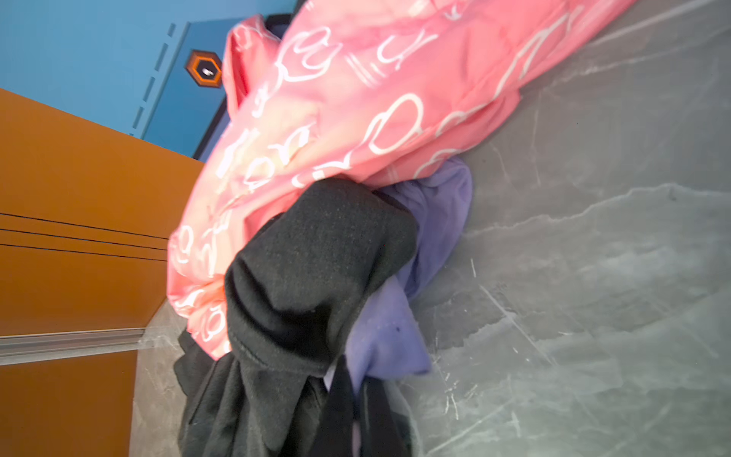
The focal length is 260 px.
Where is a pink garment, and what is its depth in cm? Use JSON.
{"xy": [387, 83], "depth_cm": 12.1}
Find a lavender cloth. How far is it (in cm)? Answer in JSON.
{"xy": [387, 353], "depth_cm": 8.7}
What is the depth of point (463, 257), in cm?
18.0
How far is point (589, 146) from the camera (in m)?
0.147
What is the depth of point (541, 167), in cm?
16.1
